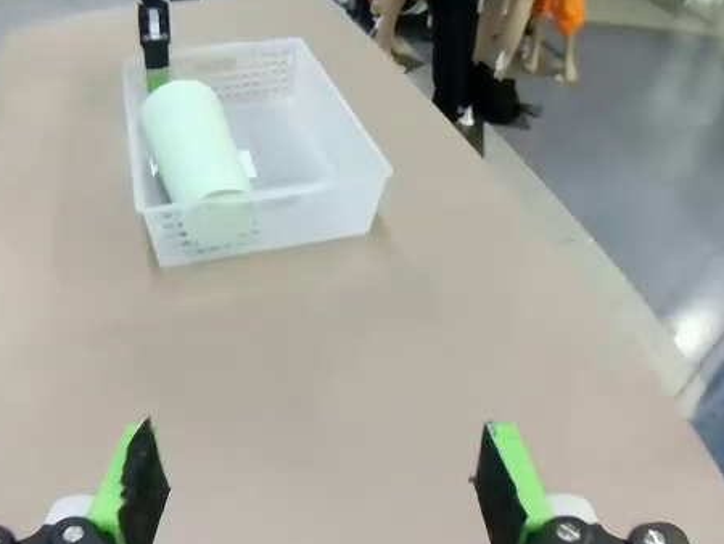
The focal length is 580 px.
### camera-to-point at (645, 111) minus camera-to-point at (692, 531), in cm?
239.2

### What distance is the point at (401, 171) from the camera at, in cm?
61.2

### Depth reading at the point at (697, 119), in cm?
279.4

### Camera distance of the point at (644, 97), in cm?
287.0

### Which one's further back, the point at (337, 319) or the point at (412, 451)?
point at (337, 319)

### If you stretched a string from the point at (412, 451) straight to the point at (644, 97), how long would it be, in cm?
311.5

